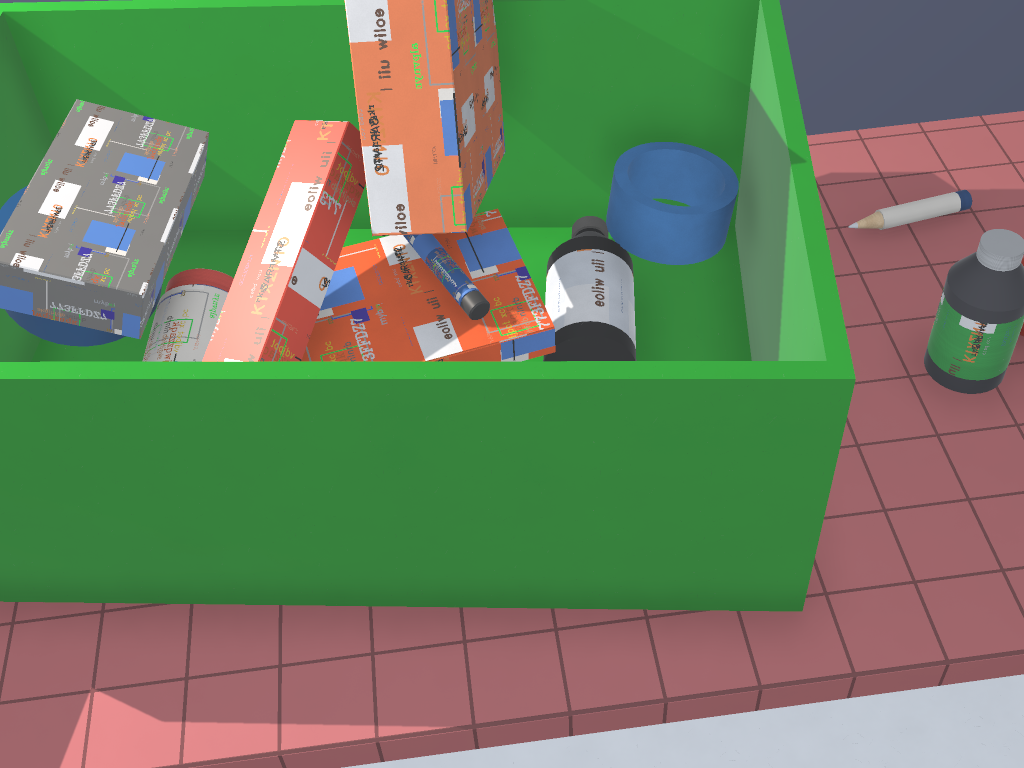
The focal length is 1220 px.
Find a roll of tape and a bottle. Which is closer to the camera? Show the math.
Roll of tape: at (674, 182), depth ≈ 99.1 cm
Bottle: at (591, 296), depth ≈ 90.1 cm
Comparison: 90.1 < 99.1
Closer: bottle
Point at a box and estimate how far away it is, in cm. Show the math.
Location: (292, 246)
Edge pixels: (252, 232), (335, 264)
Apparent size = √((335 − 252)² + (264 − 232)²) = 89 px
True size ≈ 5.5 cm
Depth = focal length × true size ÷ apparent size = 1220 × 5.5 ÷ 89 = 75.4 cm
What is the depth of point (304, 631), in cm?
80.0
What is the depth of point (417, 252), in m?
0.81
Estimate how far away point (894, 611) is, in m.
0.79
